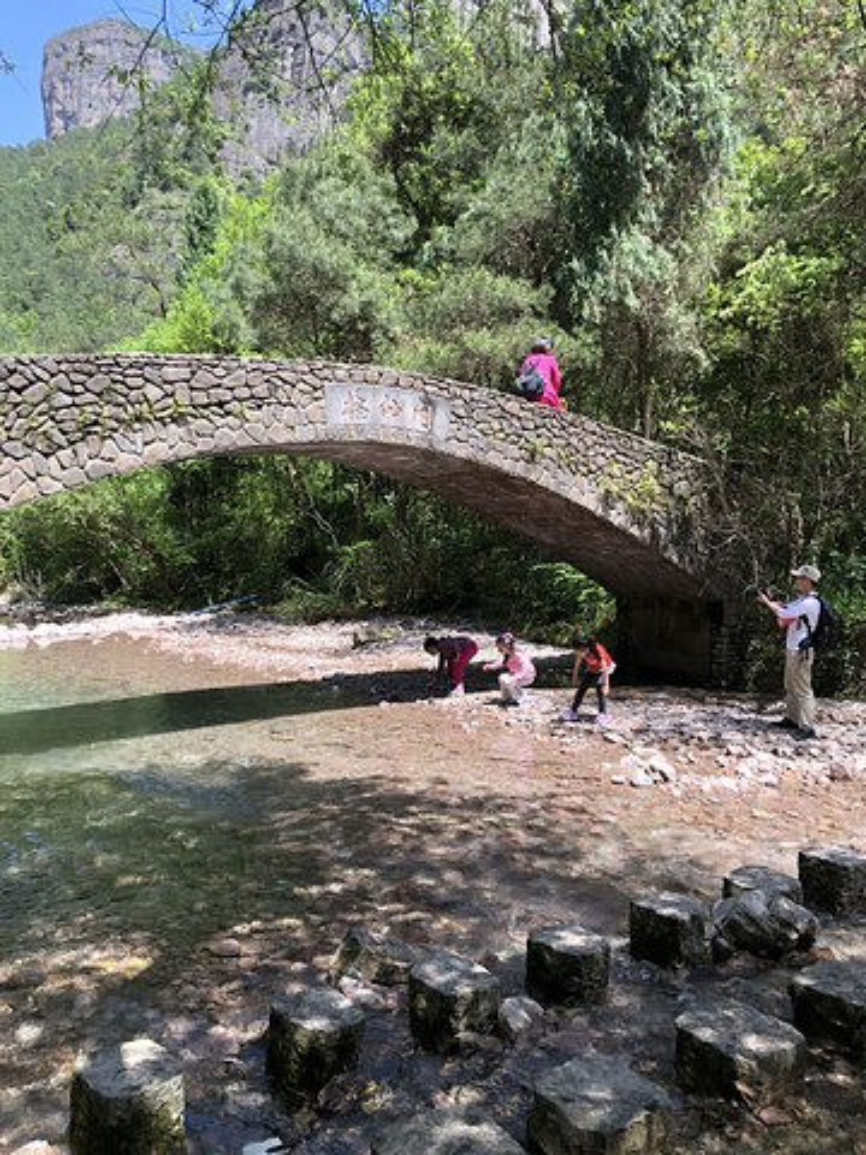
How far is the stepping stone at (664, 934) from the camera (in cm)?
333.6
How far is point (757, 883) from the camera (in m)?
3.715
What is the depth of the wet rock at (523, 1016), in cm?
293.1
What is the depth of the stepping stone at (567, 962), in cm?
308.8
